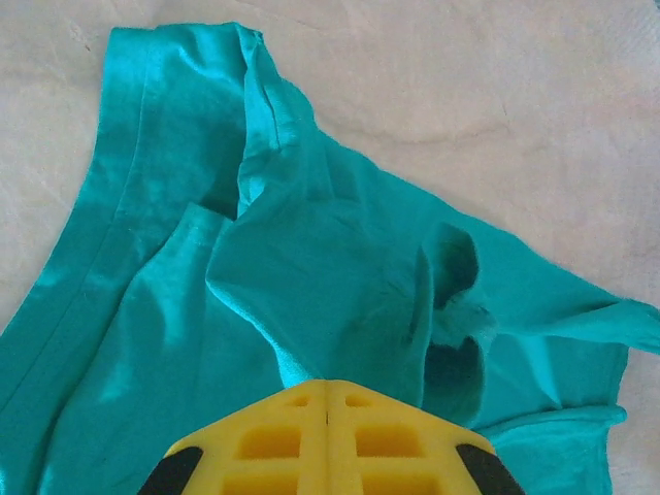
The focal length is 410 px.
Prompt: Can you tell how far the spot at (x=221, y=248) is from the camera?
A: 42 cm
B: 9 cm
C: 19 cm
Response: C

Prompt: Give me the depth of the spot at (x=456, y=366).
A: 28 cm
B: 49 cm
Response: A

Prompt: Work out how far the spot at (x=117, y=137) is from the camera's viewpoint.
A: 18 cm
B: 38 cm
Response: A

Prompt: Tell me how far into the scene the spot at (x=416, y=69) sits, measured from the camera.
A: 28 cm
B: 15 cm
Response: A

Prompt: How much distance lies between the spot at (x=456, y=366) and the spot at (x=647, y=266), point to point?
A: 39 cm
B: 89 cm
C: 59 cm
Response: A

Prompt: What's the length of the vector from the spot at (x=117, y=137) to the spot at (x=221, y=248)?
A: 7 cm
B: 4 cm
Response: A

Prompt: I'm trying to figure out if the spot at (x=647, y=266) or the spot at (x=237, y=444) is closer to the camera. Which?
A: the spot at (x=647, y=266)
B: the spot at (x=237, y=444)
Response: B

